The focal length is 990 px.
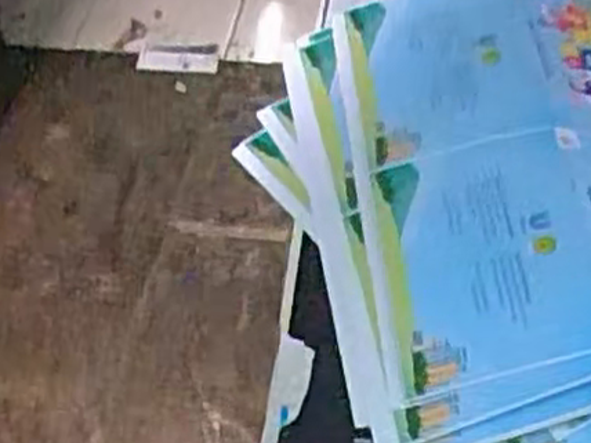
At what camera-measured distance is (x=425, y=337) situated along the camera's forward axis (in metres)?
0.49

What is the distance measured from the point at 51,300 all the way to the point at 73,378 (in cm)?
14.5

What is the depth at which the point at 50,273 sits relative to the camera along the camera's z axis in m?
1.61

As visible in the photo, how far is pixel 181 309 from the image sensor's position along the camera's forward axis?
1.51 m

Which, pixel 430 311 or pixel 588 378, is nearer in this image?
pixel 588 378

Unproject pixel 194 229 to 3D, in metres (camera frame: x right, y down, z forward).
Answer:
(-0.175, 0.017, 1.776)

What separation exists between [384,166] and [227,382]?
941 millimetres

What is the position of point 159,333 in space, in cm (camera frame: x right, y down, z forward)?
(-20.2, 16.8, 150.7)

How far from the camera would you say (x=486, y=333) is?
48.4cm

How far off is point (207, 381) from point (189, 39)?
40.92 inches

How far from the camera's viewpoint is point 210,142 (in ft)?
6.17

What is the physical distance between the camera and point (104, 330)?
154.4 cm

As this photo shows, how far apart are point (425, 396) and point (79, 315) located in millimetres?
1175

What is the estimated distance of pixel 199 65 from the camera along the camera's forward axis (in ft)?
7.08

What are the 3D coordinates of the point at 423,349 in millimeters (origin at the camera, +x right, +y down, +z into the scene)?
(63, 64, 487)

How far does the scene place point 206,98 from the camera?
6.732 feet

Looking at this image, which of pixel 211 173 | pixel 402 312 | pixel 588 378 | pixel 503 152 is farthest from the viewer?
pixel 211 173

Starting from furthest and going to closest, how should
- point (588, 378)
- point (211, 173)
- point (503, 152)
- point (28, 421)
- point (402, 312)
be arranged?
point (211, 173) → point (28, 421) → point (503, 152) → point (402, 312) → point (588, 378)

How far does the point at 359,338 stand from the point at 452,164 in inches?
4.66

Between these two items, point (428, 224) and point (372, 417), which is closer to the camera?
point (372, 417)

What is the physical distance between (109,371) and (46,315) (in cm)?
15.4

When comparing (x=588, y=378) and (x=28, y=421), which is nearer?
(x=588, y=378)

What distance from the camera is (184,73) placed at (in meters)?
2.15
